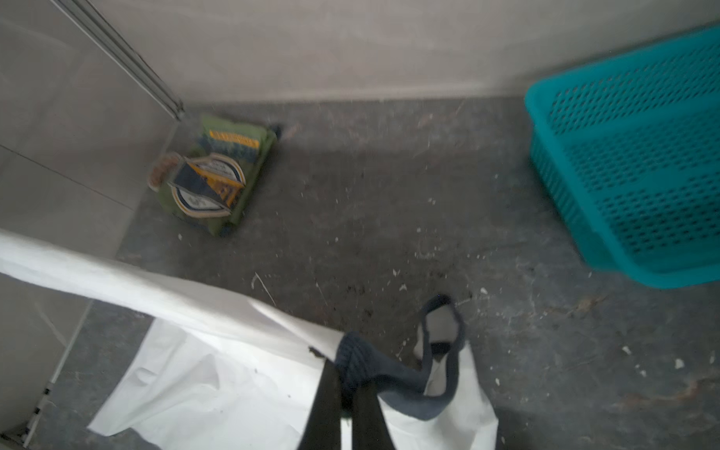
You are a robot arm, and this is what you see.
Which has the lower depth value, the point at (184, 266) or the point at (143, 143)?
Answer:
The point at (184, 266)
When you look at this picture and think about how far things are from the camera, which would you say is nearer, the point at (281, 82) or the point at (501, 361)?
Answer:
The point at (501, 361)
